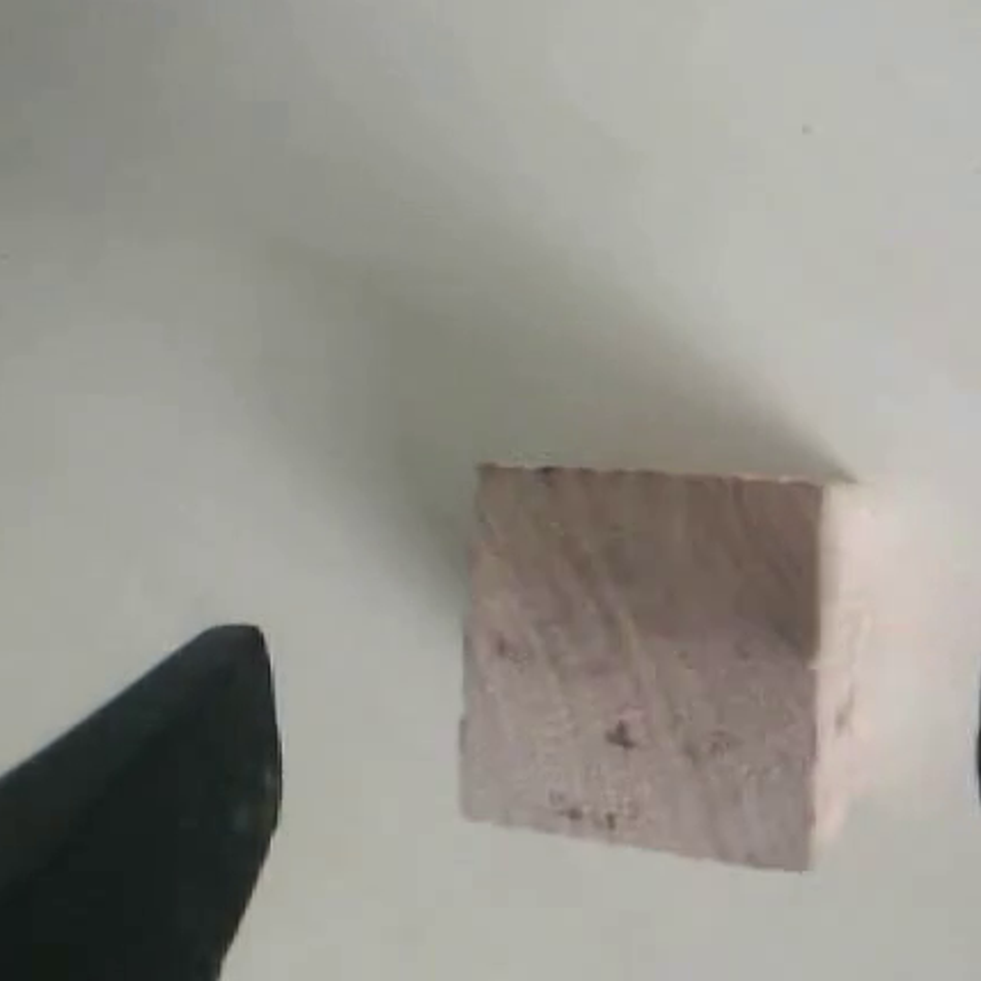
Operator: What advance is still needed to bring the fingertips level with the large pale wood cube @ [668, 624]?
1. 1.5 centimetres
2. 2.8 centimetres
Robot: 2. 2.8 centimetres
